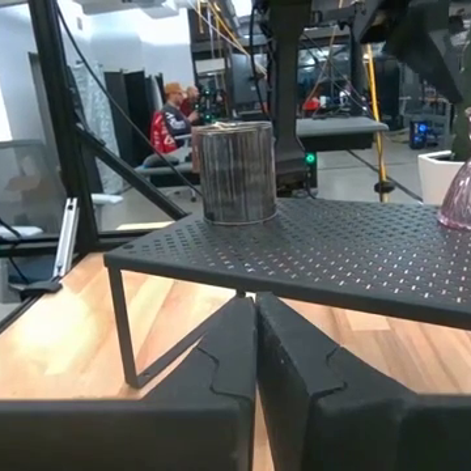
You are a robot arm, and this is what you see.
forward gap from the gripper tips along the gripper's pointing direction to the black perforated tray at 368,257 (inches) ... 7.1
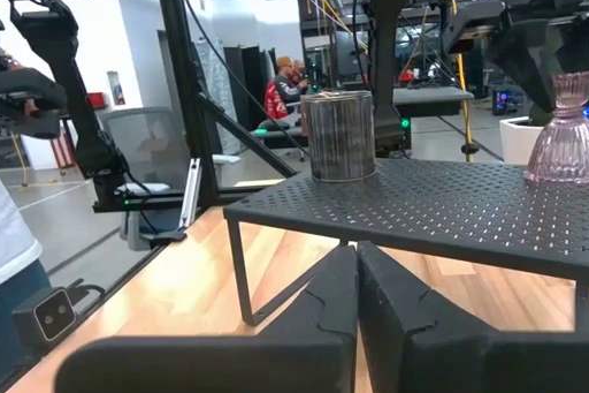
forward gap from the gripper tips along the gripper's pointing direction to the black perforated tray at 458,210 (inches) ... 7.1
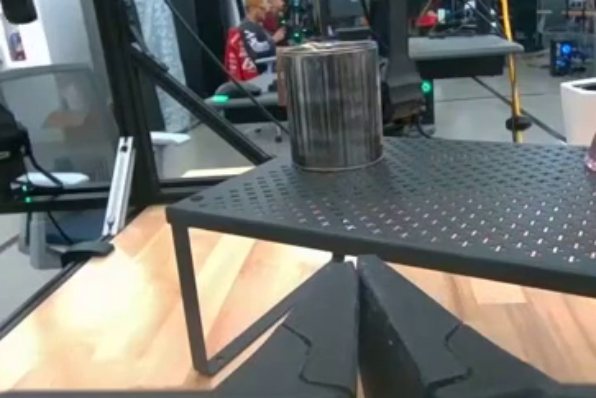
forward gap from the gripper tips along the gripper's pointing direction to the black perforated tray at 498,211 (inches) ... 7.1
